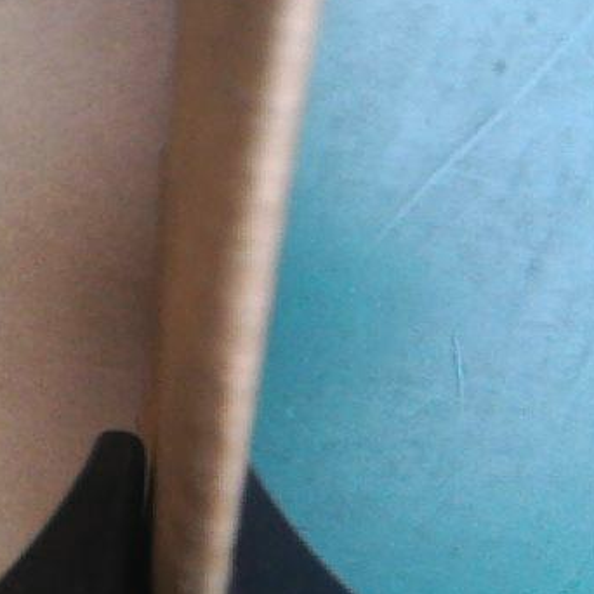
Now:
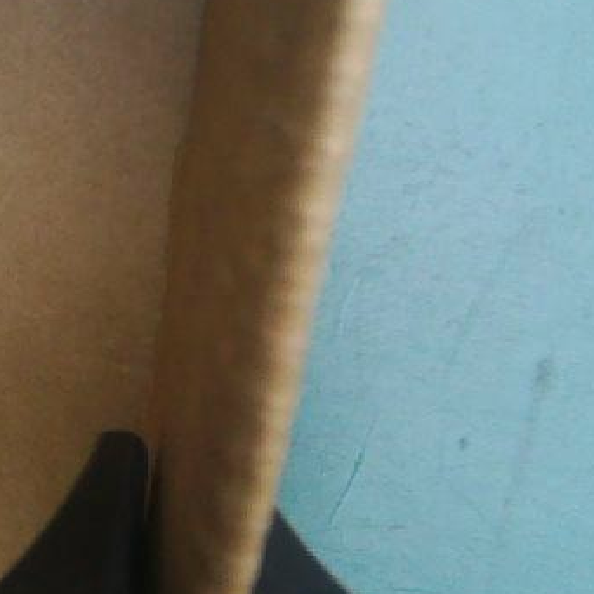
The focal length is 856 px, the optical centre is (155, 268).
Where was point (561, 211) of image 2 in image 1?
out of view
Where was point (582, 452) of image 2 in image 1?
out of view
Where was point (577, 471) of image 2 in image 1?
out of view
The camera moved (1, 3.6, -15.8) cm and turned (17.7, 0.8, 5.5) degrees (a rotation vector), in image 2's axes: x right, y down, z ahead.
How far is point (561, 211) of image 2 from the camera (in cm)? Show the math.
Match in image 1: out of view, so can't triangulate
Estimated depth ≈ 30.9 cm
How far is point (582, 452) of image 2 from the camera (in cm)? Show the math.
Match in image 1: out of view, so can't triangulate
Estimated depth ≈ 30.0 cm
